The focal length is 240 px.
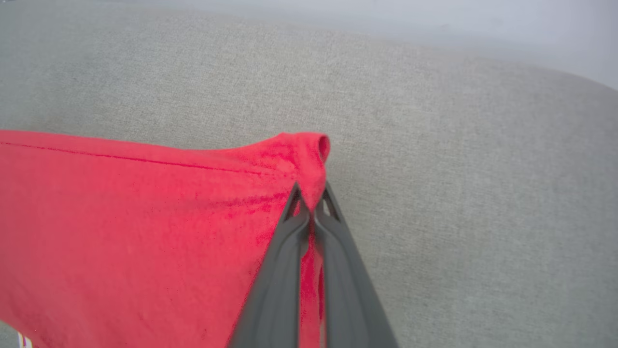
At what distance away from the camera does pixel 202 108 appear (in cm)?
25.9

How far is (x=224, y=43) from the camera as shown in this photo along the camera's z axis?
0.294 meters

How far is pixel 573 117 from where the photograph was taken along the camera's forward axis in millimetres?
246

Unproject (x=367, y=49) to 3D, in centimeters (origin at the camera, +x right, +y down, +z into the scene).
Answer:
(7.1, -14.8, 28.5)

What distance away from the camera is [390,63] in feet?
0.900

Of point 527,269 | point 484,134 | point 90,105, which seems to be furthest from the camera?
point 90,105

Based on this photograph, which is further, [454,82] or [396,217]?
[454,82]

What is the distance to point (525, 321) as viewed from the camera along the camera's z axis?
0.626 feet

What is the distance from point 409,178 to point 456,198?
47 millimetres

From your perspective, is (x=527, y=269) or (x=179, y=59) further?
(x=179, y=59)

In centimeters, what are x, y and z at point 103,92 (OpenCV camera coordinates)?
(-24.5, -9.5, 27.5)

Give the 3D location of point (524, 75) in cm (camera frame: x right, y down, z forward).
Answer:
(25.2, -11.3, 26.7)

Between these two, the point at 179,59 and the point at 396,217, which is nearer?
the point at 396,217

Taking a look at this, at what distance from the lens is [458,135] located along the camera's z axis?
0.239 meters

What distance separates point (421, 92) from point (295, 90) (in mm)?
138

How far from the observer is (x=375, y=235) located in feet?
0.695

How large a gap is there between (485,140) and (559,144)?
3.16 inches

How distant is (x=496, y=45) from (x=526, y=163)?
293mm

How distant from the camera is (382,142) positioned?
23.9cm

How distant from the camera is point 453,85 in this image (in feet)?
0.856

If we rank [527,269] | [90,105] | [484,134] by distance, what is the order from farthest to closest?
1. [90,105]
2. [484,134]
3. [527,269]

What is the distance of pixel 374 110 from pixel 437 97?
0.071 meters

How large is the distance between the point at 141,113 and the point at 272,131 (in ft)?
0.498
